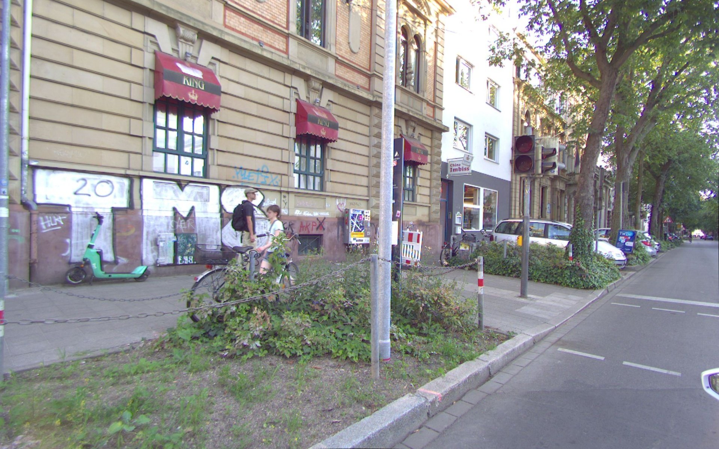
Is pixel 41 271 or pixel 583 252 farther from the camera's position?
pixel 583 252

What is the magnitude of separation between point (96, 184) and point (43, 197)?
785 mm

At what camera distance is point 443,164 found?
16176 millimetres

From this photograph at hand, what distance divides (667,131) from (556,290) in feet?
56.1

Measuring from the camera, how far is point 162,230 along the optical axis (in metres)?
7.38

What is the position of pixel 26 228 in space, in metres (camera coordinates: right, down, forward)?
(-5.32, 0.02, 5.84)

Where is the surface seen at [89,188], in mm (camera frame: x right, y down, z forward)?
(-4873, -667, 6587)

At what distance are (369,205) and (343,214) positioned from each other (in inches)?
59.4

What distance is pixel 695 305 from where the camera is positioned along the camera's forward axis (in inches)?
284

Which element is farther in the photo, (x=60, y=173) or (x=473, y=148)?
(x=473, y=148)

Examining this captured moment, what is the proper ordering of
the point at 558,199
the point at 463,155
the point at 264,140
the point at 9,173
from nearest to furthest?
the point at 9,173 < the point at 264,140 < the point at 463,155 < the point at 558,199

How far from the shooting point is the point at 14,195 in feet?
18.9

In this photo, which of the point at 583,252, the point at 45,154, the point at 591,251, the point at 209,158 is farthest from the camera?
the point at 591,251

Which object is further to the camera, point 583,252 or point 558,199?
point 558,199

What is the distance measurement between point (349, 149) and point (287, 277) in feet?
23.5

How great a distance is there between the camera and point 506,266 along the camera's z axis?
10.1 meters

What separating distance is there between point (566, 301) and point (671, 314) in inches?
64.0

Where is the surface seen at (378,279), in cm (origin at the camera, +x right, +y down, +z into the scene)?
(24, 76, 555)

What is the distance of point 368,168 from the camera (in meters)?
12.2

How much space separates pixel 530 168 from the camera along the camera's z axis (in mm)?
7376

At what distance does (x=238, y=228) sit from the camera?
7427mm

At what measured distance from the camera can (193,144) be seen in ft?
26.6

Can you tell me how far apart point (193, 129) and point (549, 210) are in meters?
27.1
